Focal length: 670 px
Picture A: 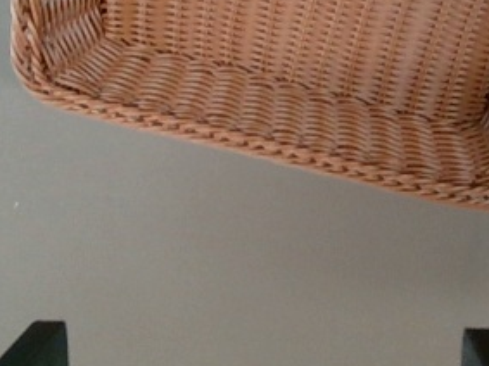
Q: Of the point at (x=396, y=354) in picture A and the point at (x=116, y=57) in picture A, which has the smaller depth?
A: Going with the point at (x=116, y=57) in picture A.
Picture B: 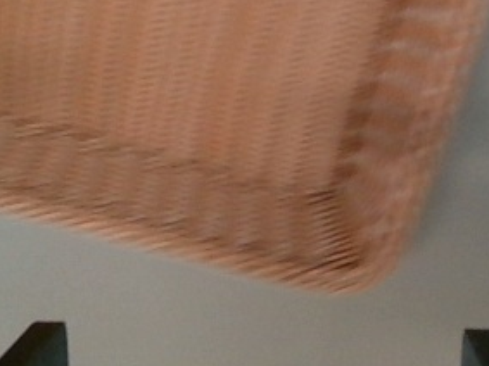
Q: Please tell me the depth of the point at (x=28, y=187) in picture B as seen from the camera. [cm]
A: Approximately 41.4 centimetres.
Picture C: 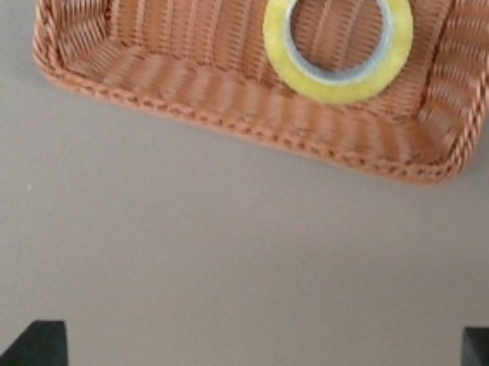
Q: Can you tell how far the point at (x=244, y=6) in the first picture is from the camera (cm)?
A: About 43.9 centimetres from the camera.
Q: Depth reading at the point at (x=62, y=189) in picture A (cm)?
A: Its depth is about 51.5 centimetres.
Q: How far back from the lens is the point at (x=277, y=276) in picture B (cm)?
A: Roughly 41.0 centimetres from the viewpoint.
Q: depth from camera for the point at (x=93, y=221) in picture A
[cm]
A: Its depth is about 52.6 centimetres.
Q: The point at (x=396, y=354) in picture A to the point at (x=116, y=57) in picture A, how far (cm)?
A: Looks like 32.5 centimetres.
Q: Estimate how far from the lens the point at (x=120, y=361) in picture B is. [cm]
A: Maybe 52.0 centimetres.
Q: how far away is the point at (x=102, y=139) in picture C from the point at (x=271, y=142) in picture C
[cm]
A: I'd say 15.8 centimetres.
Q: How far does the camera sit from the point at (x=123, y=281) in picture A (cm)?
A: Roughly 54.7 centimetres from the viewpoint.
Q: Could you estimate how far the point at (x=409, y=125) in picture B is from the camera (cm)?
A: The depth is 37.9 centimetres.
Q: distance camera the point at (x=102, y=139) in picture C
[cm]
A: Looks like 58.8 centimetres.
